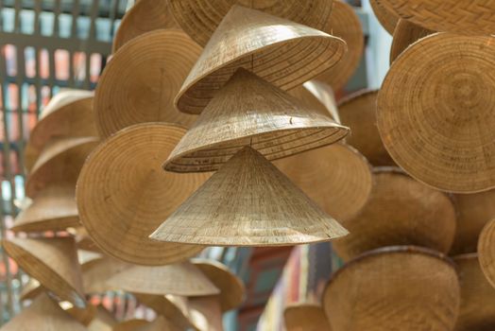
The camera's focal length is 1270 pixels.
Check the length of the conical hat at (248, 209). -> 0.41 m.
Give me the width of the woven palm leaf hat at (135, 193), please. -> It measures about 0.37 m.
how far away is the conical hat at (248, 209) from the camera in this shot -> 2.74 m from the camera.
Looking at this photo, what's the depth of the woven palm leaf hat at (135, 193)? -> I'd estimate 3.52 m.
